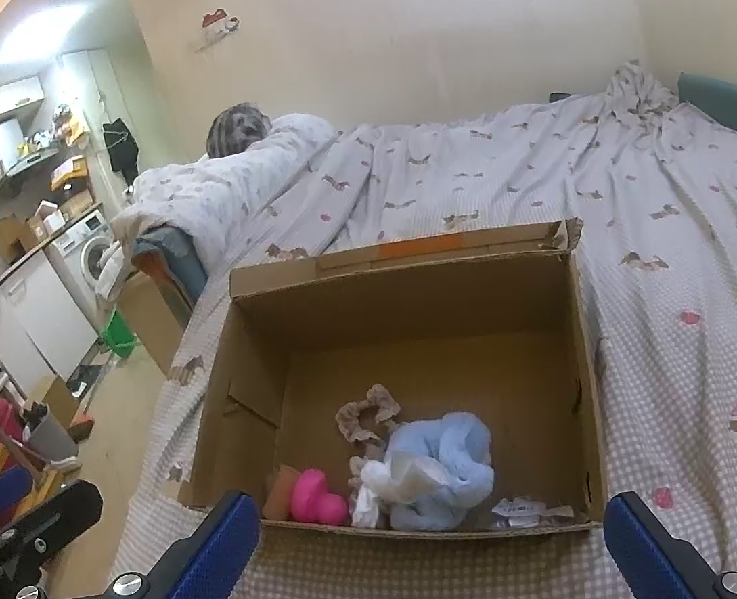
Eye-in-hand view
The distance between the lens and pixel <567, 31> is 133.2 centimeters.
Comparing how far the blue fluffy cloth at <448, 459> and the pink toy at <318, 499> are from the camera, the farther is the pink toy.
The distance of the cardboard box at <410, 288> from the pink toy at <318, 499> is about 18.3 centimeters.
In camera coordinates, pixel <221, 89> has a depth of 164.1 centimeters.
